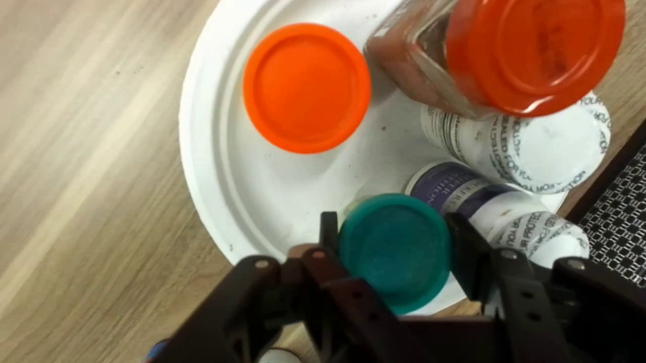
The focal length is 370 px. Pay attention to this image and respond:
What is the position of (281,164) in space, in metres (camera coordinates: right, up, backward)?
(-0.025, 0.011, -0.212)

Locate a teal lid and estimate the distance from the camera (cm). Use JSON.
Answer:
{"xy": [395, 257], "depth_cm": 16.2}

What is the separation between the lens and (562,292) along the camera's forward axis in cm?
11.4

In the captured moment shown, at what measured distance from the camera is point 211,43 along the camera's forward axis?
17.1cm

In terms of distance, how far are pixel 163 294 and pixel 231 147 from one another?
0.11 m

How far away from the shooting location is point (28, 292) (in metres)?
0.22

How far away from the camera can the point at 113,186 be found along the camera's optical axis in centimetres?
20.8

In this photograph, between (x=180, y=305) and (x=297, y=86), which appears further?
(x=180, y=305)

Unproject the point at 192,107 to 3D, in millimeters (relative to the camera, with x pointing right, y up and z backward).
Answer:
(-64, 37, -178)

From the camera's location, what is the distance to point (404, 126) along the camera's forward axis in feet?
0.69

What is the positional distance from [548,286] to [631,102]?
0.583 feet

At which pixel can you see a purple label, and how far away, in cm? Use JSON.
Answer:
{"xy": [449, 187], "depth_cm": 18.7}

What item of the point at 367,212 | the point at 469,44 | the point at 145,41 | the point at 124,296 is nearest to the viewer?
the point at 469,44

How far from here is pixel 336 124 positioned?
0.15 meters

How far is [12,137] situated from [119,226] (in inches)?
2.73

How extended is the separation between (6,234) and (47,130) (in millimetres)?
69

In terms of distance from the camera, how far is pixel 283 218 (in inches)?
8.74

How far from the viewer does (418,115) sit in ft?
0.69

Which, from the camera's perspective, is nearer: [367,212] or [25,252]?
[367,212]
